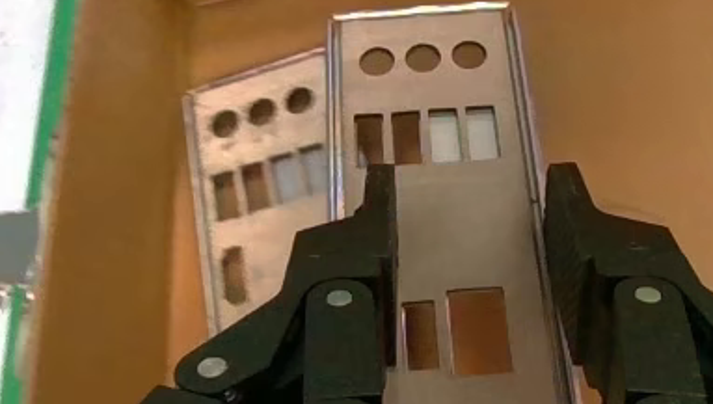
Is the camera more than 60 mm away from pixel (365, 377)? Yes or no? Yes
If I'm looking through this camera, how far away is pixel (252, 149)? About 23.4 cm
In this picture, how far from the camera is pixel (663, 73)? About 22.7 cm
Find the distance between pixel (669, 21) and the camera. About 23.2 cm
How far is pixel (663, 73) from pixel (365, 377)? About 16.0 cm
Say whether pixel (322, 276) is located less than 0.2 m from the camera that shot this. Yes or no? Yes
